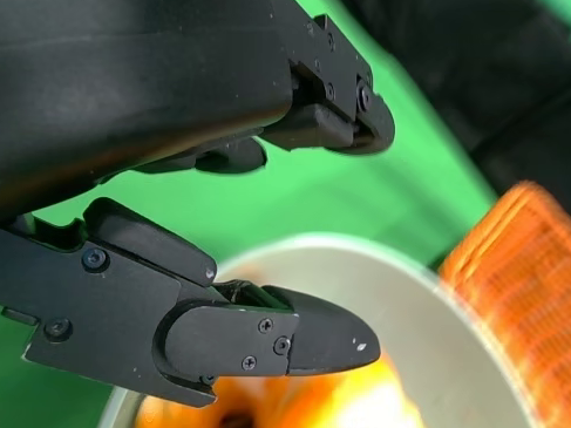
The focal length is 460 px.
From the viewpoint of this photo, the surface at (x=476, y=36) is 758mm away.
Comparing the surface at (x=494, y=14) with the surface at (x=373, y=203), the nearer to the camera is the surface at (x=373, y=203).
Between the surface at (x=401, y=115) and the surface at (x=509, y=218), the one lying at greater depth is the surface at (x=401, y=115).
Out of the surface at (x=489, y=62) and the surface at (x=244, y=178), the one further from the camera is the surface at (x=489, y=62).
